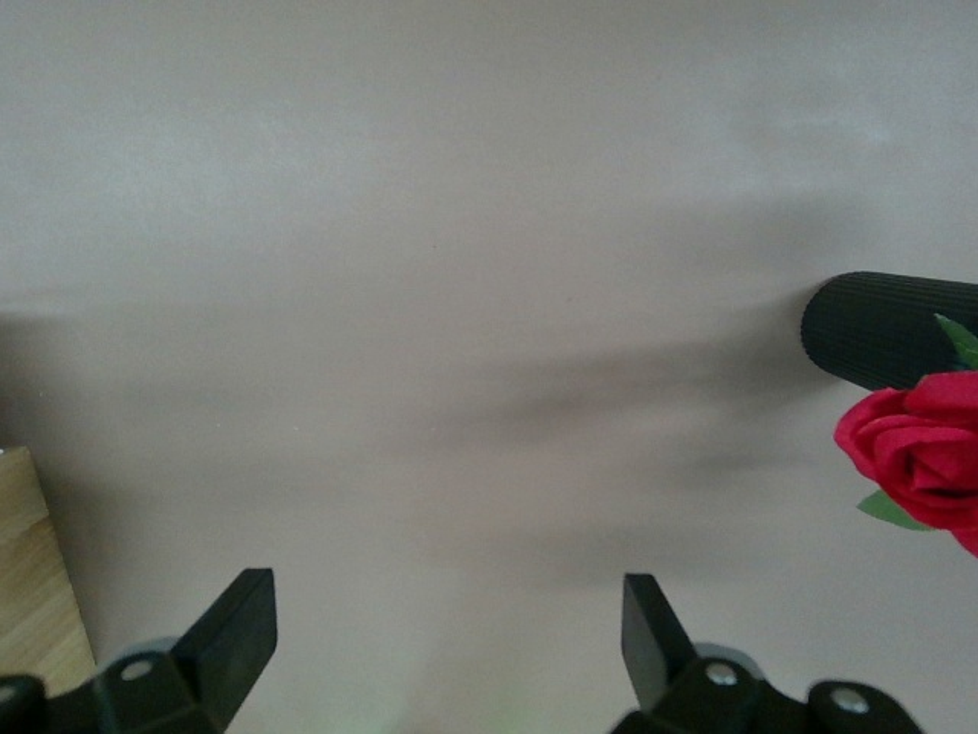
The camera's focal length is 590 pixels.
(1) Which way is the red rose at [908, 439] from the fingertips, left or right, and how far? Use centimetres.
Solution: right: 16 cm
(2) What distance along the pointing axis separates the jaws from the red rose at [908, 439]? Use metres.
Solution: 0.04 m
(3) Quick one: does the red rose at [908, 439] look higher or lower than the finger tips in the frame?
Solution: higher
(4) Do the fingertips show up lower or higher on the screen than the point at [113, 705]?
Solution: higher
